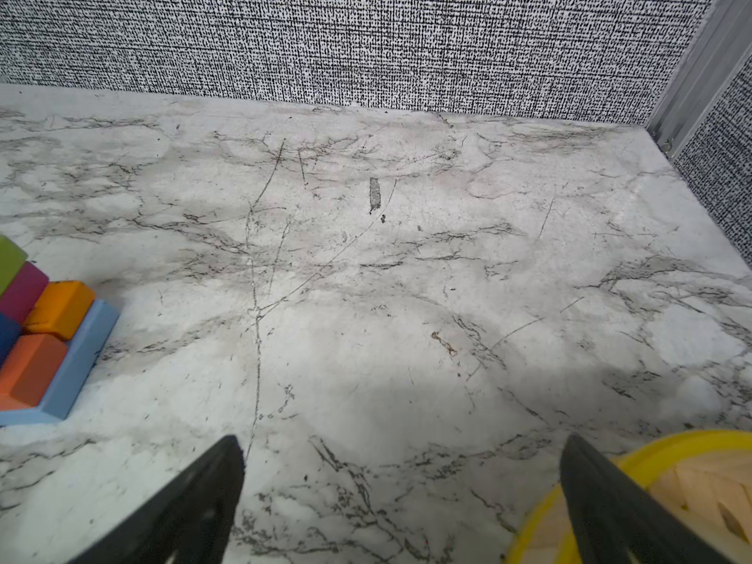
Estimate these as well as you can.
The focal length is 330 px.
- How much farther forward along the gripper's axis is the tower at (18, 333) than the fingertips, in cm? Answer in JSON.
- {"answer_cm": 7}
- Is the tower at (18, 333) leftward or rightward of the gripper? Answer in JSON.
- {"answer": "left"}
